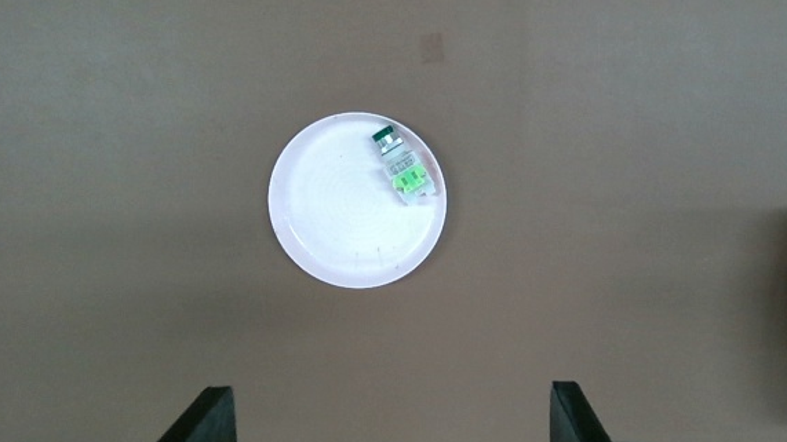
Q1. How far in front of the end effector tip, along its axis, is the plate near <341, 221>, in millimetres? Tell me briefly.
A1. 410 mm forward.

Q2. To center the gripper on the plate near <341, 221>, go left or right? Tell me briefly.
A2. For the plate near <341, 221>, it's left.

